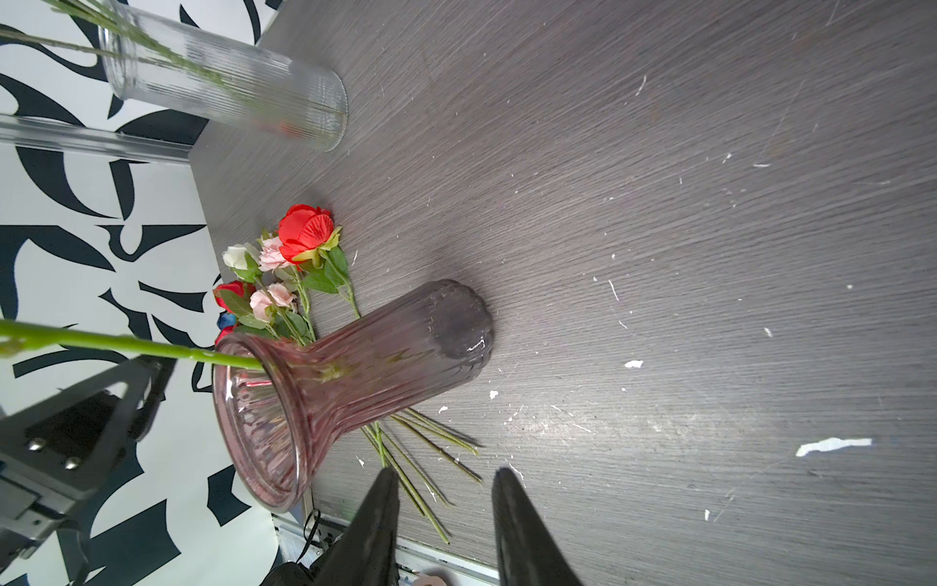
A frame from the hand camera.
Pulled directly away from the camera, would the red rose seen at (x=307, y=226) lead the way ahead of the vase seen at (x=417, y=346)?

yes

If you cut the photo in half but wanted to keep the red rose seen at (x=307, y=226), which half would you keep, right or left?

left

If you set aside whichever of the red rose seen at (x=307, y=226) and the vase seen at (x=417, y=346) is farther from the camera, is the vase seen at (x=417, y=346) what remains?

yes

